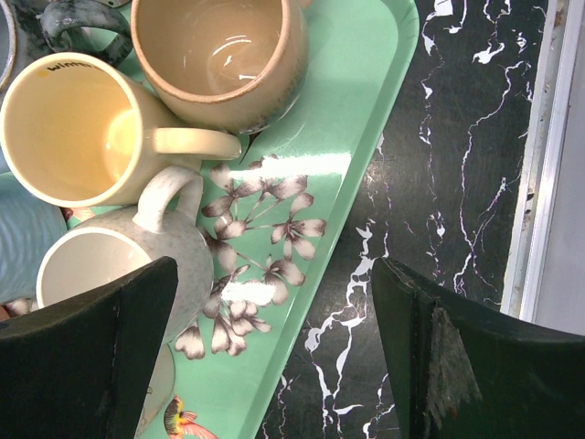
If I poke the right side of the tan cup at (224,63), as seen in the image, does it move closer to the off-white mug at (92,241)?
yes
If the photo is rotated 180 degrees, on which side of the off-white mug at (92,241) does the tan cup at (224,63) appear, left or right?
left
